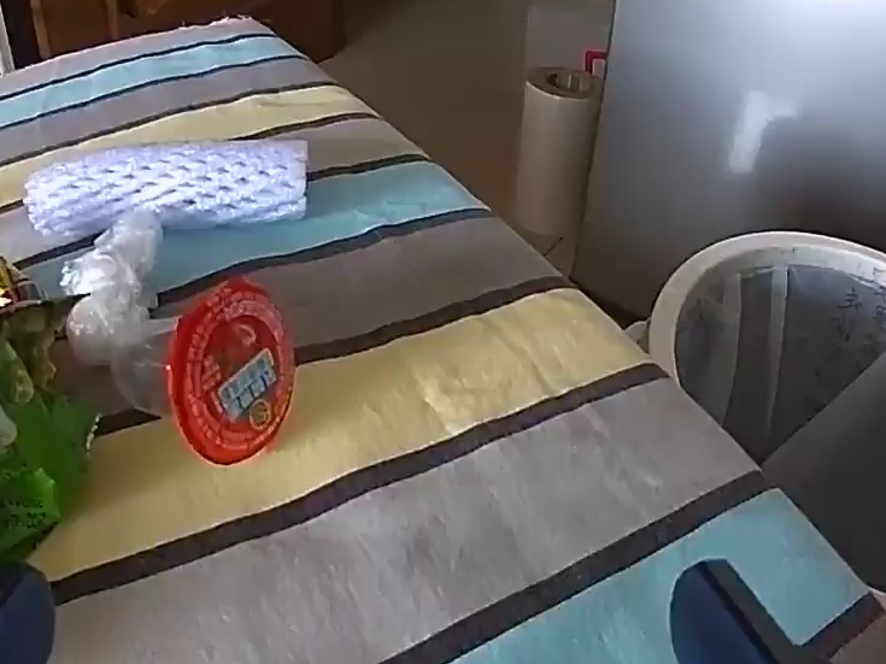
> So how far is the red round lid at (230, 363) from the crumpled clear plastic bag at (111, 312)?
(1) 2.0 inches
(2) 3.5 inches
1
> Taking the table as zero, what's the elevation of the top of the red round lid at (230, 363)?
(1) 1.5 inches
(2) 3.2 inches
1
